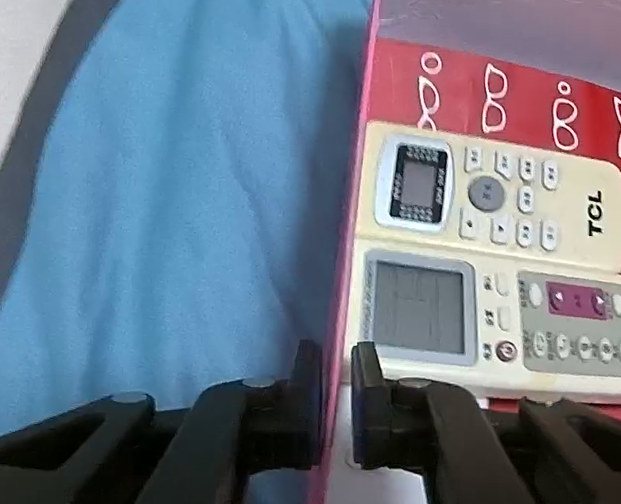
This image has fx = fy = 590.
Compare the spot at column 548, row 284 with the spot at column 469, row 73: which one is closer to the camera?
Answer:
The spot at column 548, row 284
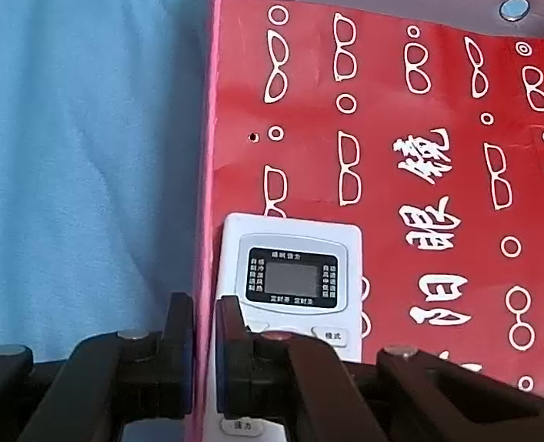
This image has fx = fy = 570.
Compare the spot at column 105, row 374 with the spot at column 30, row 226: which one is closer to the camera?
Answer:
The spot at column 105, row 374
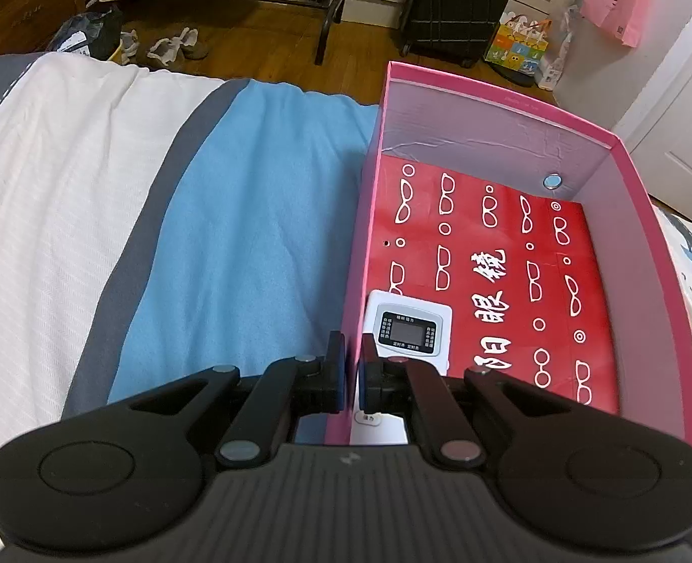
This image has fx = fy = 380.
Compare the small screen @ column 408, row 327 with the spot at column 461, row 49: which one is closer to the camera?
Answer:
The small screen @ column 408, row 327
